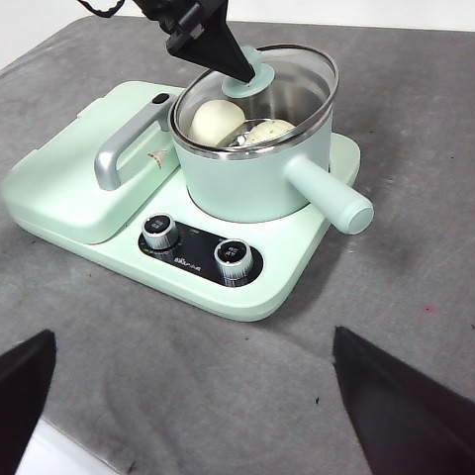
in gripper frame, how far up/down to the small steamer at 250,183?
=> 29 millimeters down
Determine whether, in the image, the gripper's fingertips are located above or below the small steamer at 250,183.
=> below
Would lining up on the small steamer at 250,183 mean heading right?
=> yes
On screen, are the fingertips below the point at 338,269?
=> yes
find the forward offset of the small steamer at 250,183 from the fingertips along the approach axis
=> 286 millimeters
